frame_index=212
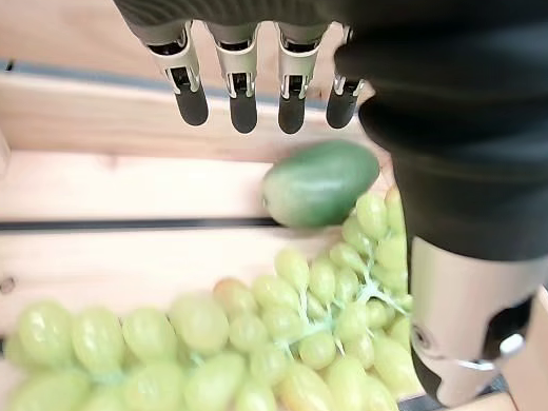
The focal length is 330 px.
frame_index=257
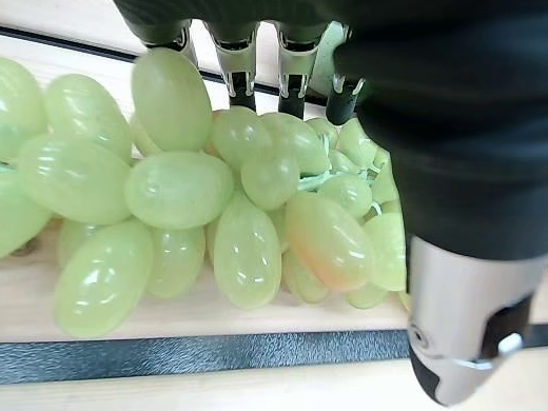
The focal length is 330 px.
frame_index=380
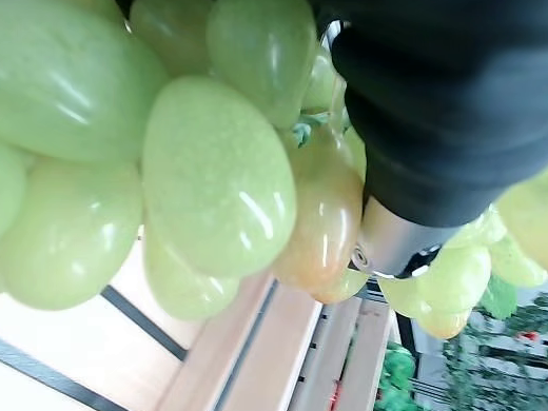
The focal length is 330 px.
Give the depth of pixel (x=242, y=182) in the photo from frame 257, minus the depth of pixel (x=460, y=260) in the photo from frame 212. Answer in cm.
4.1
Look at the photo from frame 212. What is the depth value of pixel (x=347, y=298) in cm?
21.4
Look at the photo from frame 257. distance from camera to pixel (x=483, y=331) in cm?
6.7
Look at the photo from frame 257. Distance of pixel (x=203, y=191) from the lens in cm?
9.6
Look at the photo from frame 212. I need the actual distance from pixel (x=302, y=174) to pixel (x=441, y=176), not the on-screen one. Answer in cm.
20.1
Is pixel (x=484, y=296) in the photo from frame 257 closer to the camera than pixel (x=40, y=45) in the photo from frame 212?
Yes.
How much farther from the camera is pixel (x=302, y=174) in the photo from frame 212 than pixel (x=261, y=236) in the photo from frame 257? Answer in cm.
15.6
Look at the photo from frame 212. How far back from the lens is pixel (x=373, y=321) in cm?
20.8
